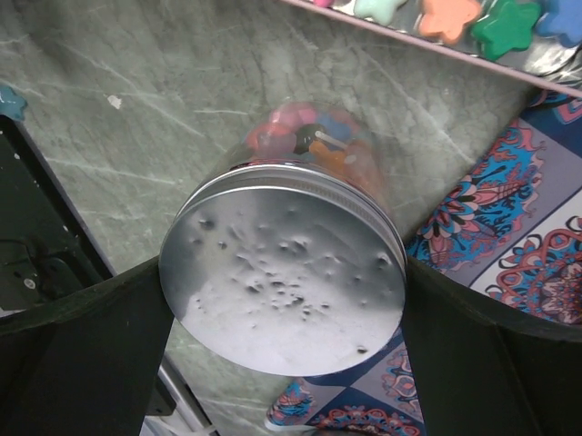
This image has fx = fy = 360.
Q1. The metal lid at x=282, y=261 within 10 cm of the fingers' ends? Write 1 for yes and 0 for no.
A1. 1

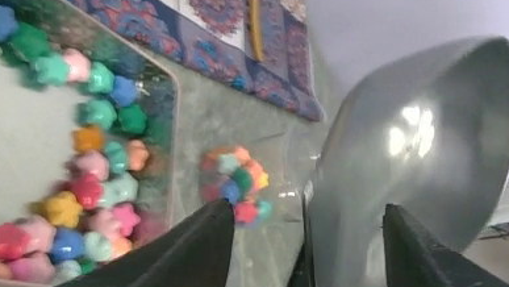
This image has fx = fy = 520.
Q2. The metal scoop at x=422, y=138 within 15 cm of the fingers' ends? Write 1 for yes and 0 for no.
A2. 1

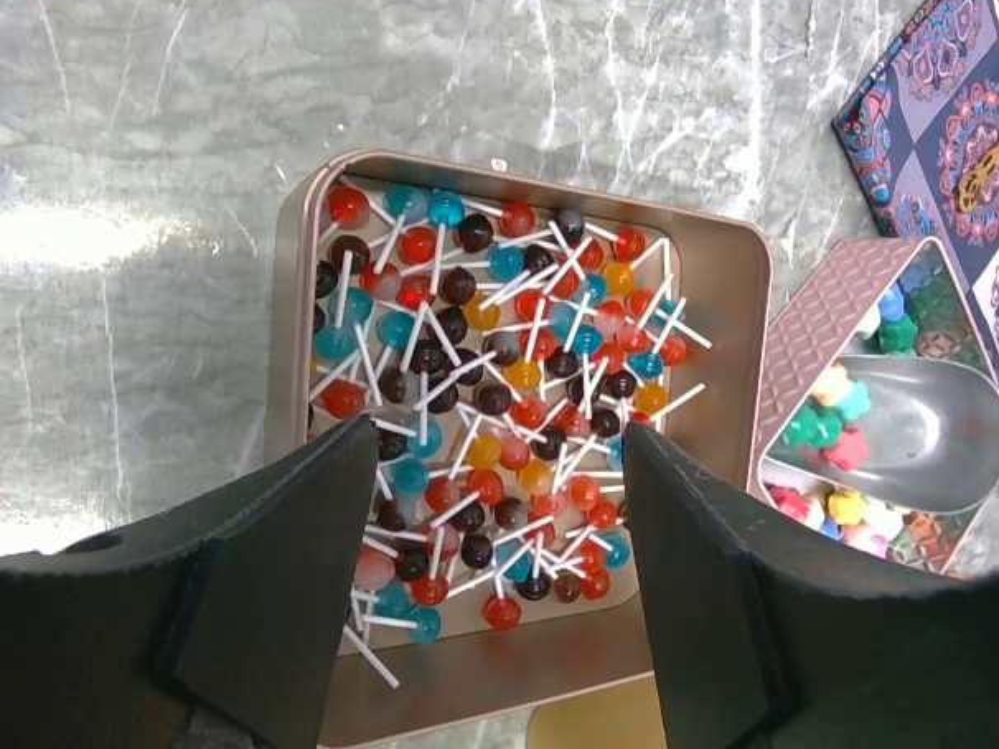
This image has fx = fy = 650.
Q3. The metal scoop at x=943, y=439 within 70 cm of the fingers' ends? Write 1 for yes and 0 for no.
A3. 1

